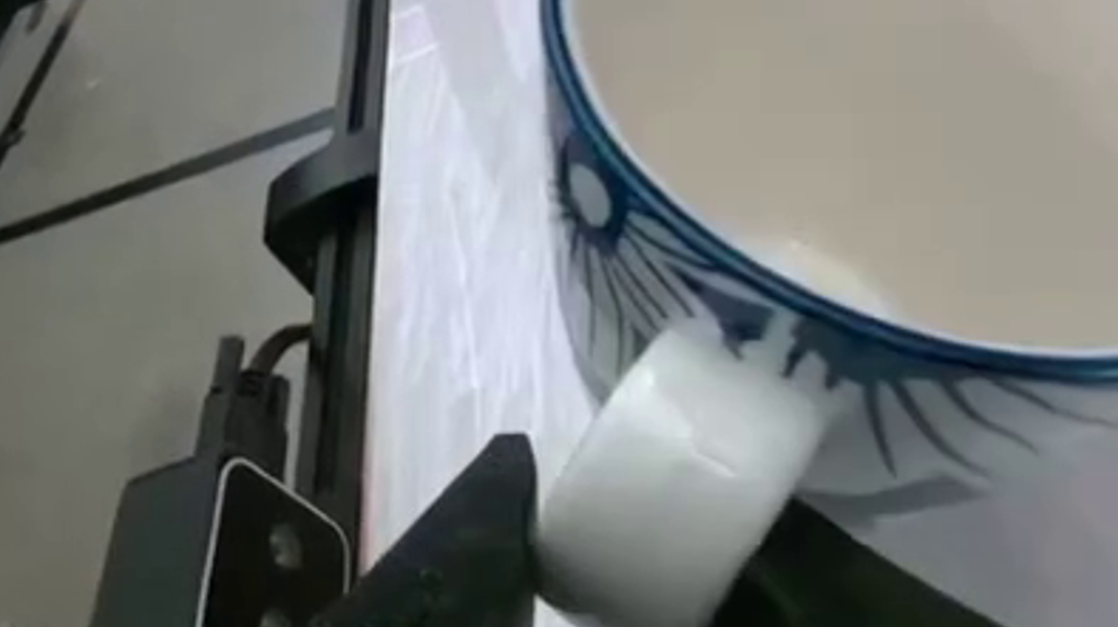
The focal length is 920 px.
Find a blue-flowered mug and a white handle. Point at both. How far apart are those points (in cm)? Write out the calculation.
Blue-flowered mug: pixel (971, 38), depth ≈ 10.5 cm
White handle: pixel (673, 489), depth ≈ 7.8 cm
Offset in the image plane ≈ 6.1 cm
Depth offset = 10.5 − 7.8 = 2.7 cm
Distance = √(offset in the image plane² + depth offset²) = √(6.1² + 2.7²) = 6.7 cm
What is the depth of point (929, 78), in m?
0.105
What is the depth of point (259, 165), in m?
1.873
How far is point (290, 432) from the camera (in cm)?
23.5
